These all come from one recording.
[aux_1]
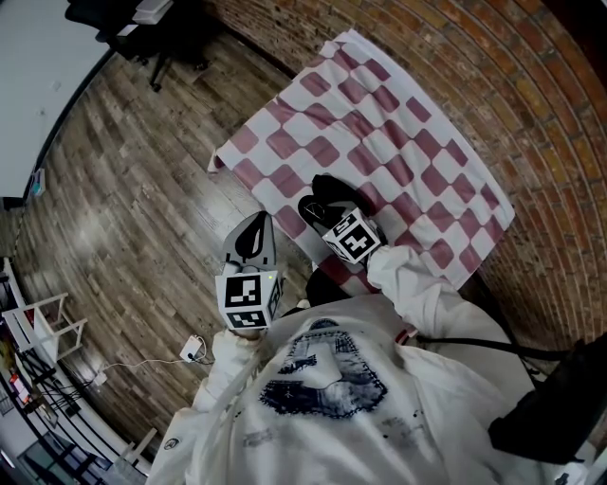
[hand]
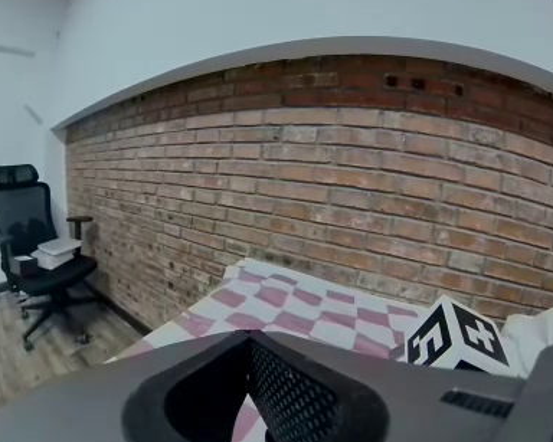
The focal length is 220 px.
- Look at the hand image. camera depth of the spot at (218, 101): 73.8 cm
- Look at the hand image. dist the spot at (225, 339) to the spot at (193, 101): 92.4 cm
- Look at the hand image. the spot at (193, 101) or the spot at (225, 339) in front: The spot at (225, 339)
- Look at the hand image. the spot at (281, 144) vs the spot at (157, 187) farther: The spot at (157, 187)
